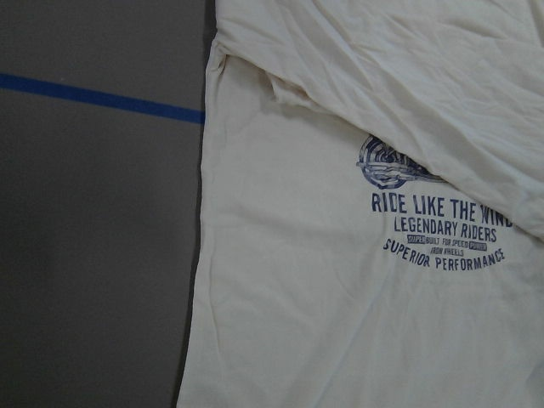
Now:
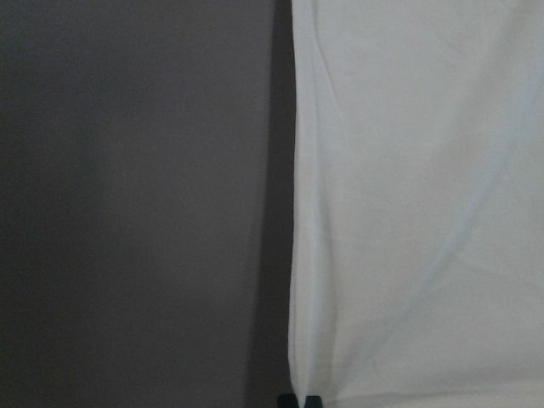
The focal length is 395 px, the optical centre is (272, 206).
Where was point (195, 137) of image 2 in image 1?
[107, 375]
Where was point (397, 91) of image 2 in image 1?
[261, 342]
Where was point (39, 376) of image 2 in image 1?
out of view
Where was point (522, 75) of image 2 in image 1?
[342, 333]
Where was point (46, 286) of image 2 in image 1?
out of view
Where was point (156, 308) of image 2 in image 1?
out of view
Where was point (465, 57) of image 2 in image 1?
[308, 318]
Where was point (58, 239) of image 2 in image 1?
out of view
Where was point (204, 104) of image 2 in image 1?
[117, 348]
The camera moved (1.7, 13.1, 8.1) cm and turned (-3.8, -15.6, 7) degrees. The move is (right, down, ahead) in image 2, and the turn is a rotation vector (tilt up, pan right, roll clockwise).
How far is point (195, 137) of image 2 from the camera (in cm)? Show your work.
Match in image 1: (107, 375)
Lens distortion: small
With the camera's turn undone = (107, 375) rotated by (3.8, 15.6, -7) degrees = (243, 346)
Disparity in y = 346 − 137 = 209 px
Pixels from centre = 346 − 206 = 140 px
Depth = (focal length × move down − pixels from centre × move ahead) / disparity = (395 × 13.1 − 140 × 8.1) / 209 = (5174.5 − 1134) / 209 = 4040.5 / 209 = 19.3 cm
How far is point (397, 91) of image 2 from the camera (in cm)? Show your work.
Match in image 1: (261, 342)
Lens distortion: small
With the camera's turn undone = (261, 342) rotated by (3.8, 15.6, -7) degrees = (385, 311)
Disparity in y = 311 − 91 = 220 px
Pixels from centre = 311 − 206 = 105 px
Depth = (focal length × move down − pixels from centre × move ahead) / disparity = (395 × 13.1 − 105 × 8.1) / 220 = (5174.5 − 850.5) / 220 = 4324 / 220 = 19.7 cm
